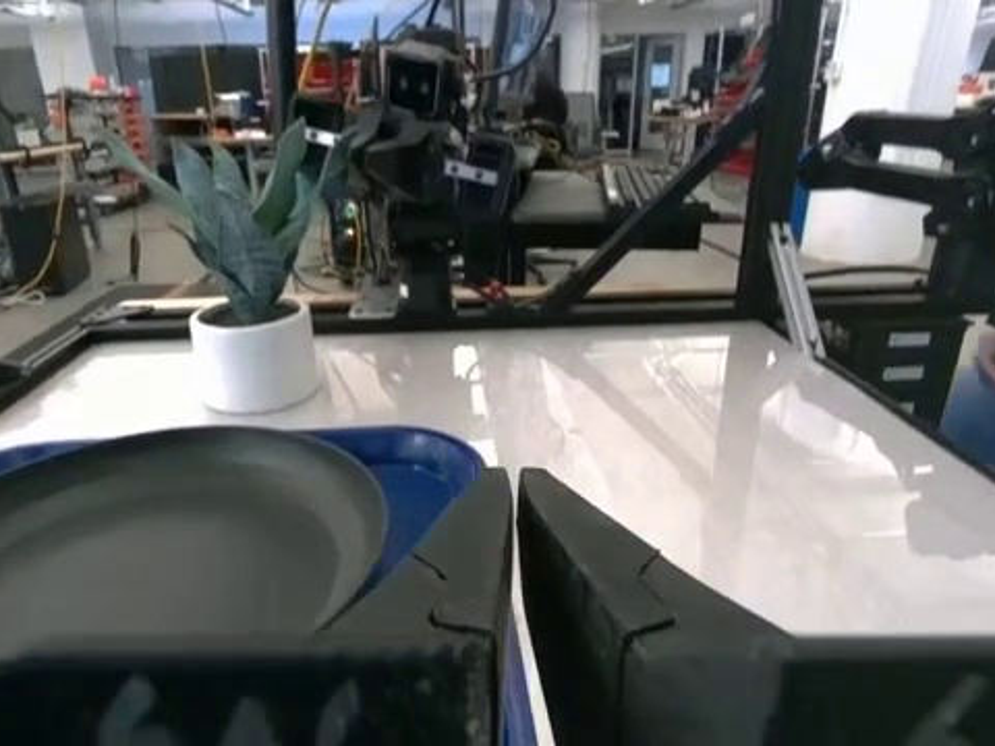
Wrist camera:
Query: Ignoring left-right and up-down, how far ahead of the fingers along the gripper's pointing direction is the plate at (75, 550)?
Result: 225 millimetres.
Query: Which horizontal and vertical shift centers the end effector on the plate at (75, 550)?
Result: 225 millimetres to the left, 164 millimetres down.
